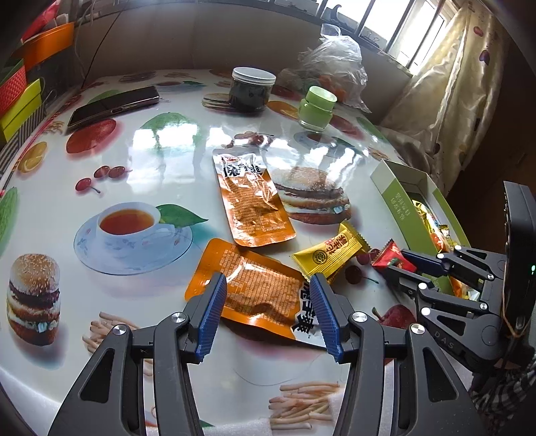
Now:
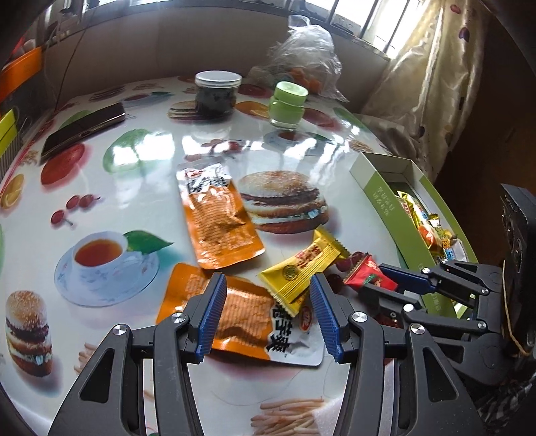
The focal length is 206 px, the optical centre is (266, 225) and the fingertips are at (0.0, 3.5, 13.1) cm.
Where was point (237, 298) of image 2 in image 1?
[269, 277]
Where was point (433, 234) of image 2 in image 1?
[444, 241]
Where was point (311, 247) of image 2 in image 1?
[338, 236]
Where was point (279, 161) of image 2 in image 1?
[307, 159]
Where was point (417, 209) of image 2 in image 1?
[430, 217]
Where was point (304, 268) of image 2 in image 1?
[333, 254]
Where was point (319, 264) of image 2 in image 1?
[345, 252]
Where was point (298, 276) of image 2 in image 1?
[327, 260]
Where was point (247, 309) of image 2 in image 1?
[278, 288]
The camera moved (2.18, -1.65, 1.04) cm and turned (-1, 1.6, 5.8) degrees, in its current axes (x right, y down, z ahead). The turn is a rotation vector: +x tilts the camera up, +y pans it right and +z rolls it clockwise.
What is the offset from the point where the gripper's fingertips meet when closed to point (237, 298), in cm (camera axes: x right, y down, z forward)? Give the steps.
In image 1: (269, 277)
Lens distortion: small
Corrected for the turn = (269, 277) rotated by (1, -1.6, -5.8) degrees = (268, 273)
Parallax in x = 268 - 237 = 31 px
Pixels from centre = 268 - 266 = 2 px
Depth = (focal length * move right - pixels from centre * move ahead) / parallax = (206 * 2.18 - 2 * 1.04) / 31 = (449.08 - 2.08) / 31 = 447 / 31 = 14.4 cm
Right of the camera ~ -2.1 cm
Down from the camera ~ 5.4 cm
Offset = (right, down, depth) - fingertips = (-2.1, 5.4, 14.4) - (0.0, 3.5, 13.1) = (-2.1, 1.9, 1.3) cm
Between the fingers? no
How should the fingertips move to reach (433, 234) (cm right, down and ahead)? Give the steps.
In image 1: (444, 241)
Lens distortion: too large to triangulate
Depth by eye ~ 18.0 cm
Right of the camera ~ 19.4 cm
Down from the camera ~ 1.1 cm
Offset = (right, down, depth) - fingertips = (19.4, 1.1, 18.0) - (0.0, 3.5, 13.1) = (19.4, -2.4, 4.9) cm
Between the fingers? no
